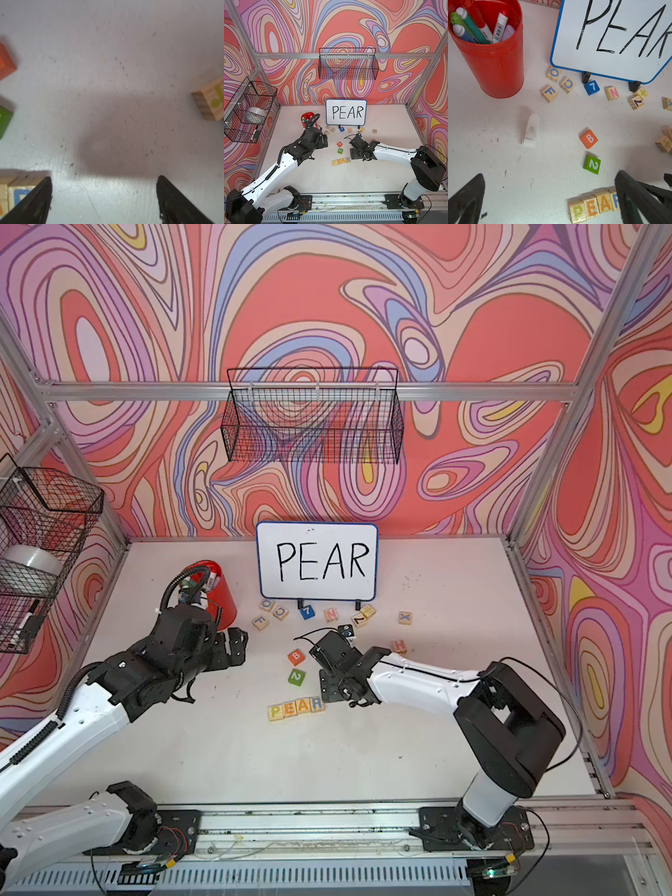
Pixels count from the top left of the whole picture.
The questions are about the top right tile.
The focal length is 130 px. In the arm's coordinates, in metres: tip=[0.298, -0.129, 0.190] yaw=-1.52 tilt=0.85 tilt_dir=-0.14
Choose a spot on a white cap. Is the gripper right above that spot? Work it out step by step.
White cap: pixel (530, 132)
Where the gripper would land: (526, 168)
Gap right in the image: about 0.001 m
Gap up in the image: about 0.064 m
Image right, in the arm's axes = (cos(yaw), sin(yaw)) = (cos(-1.52), sin(-1.52)) = (0.051, -0.999)
Image up, in the arm's axes = (-sin(yaw), cos(yaw)) = (0.999, 0.051)
Move = gap right * image right + gap up * image up = 0.001 * (0.051, -0.999) + 0.064 * (0.999, 0.051) = (0.064, 0.002) m
Goal = tip + move = (0.298, -0.129) + (0.064, 0.002) = (0.362, -0.127) m
Length of the move = sqrt(0.064^2 + 0.002^2) = 0.064 m
Lined up (within 0.02 m)? 0.064 >= 0.02, so no
